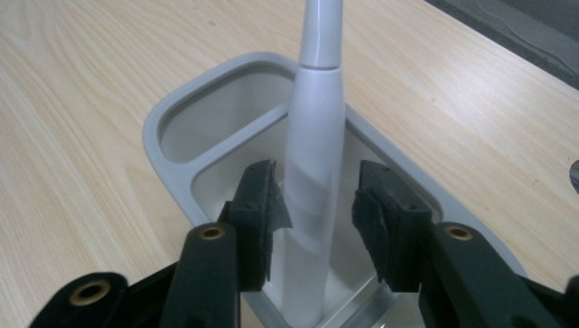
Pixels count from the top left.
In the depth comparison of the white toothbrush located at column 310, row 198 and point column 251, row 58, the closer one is the white toothbrush located at column 310, row 198.
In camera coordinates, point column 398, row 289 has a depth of 76mm.
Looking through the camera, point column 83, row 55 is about 289mm away.
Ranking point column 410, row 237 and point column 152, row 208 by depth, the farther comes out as point column 152, row 208.
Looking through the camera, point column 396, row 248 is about 73mm away.
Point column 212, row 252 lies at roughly 61mm from the camera.
